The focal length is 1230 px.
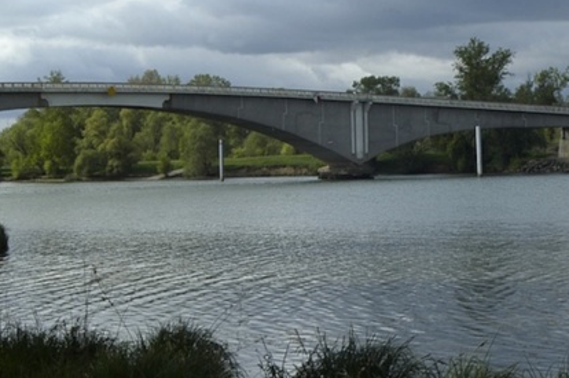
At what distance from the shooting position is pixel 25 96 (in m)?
73.2

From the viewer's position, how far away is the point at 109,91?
74846mm

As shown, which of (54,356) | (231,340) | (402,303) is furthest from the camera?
(402,303)

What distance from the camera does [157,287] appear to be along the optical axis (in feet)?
82.8

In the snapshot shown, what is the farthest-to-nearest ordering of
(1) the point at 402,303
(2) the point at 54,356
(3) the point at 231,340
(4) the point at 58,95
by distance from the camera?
1. (4) the point at 58,95
2. (1) the point at 402,303
3. (3) the point at 231,340
4. (2) the point at 54,356

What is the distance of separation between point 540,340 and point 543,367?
2.27 metres

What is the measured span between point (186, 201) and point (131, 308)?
5189cm

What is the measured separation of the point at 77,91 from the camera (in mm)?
75079

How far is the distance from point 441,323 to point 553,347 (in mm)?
2929

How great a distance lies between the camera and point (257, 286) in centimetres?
2484

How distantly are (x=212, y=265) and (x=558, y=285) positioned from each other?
9.47 metres

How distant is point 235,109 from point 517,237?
135 ft

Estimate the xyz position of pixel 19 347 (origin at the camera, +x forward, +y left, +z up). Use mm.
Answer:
(13609, 2908, -1744)

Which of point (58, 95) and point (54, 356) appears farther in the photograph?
point (58, 95)

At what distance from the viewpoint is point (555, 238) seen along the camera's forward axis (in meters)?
36.6

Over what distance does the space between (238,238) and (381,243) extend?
231 inches

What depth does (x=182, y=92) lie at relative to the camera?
75546 mm

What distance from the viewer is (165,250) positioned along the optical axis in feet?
118

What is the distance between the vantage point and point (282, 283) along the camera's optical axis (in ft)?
82.7

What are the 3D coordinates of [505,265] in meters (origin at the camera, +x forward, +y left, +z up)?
(28.37, -5.15, -1.79)

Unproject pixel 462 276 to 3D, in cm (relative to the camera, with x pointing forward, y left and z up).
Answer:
(2615, -382, -189)

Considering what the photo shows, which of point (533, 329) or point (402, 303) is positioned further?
point (402, 303)
